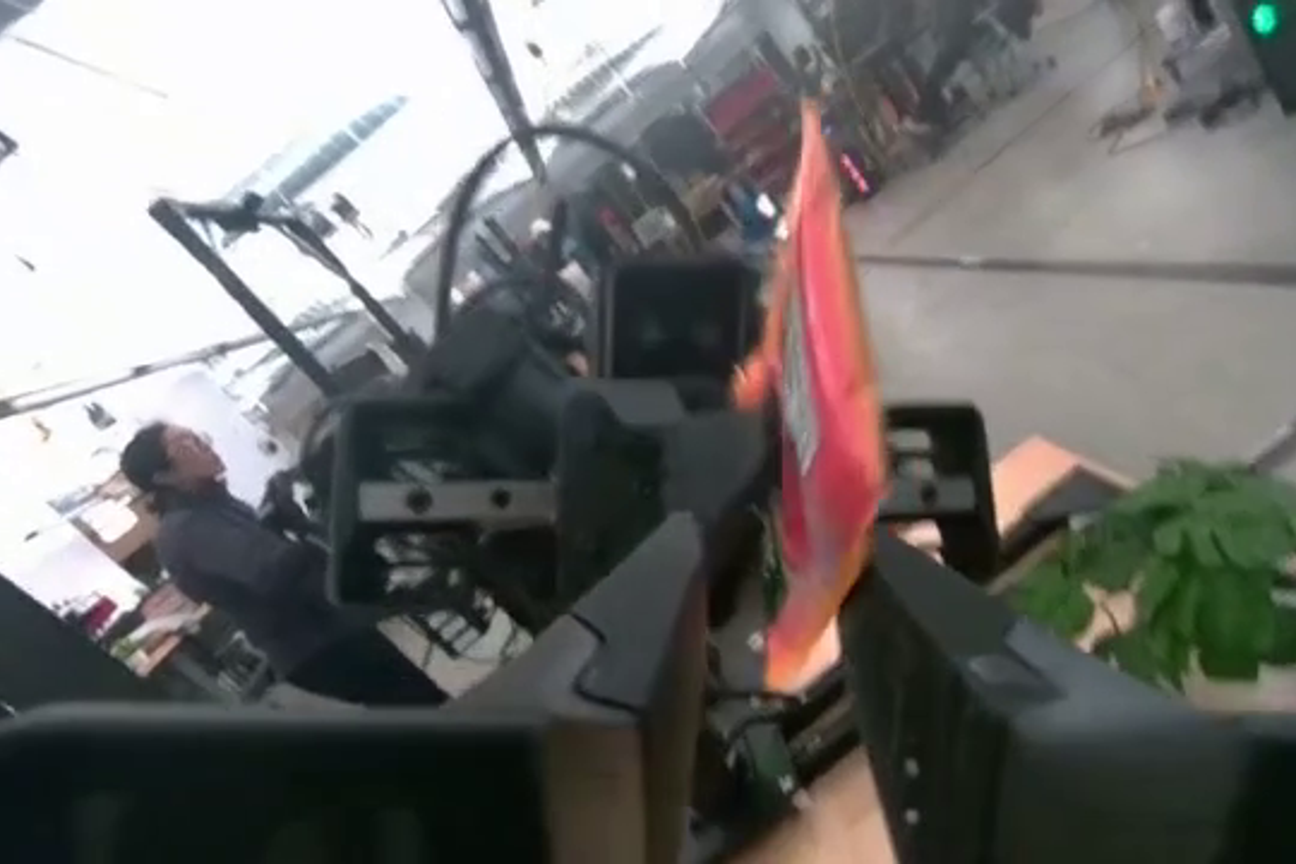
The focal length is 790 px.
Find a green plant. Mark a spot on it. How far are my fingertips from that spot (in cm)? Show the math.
Where the fingertips would meet: pixel (781, 563), depth ≈ 10.9 cm
Green plant: pixel (1189, 577), depth ≈ 34.5 cm
Ahead = object depth − fingertip depth = 34.5 − 10.9 = 23.6 cm
Right of the fingertips ≈ 20.4 cm
Down from the fingertips ≈ 4.7 cm
Total distance = √(ahead² + right² + down²) = √(23.6² + 20.4² + 4.7²) = 31.5 cm
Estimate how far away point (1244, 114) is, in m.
3.116
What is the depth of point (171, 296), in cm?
396.7
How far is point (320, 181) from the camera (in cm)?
405.0
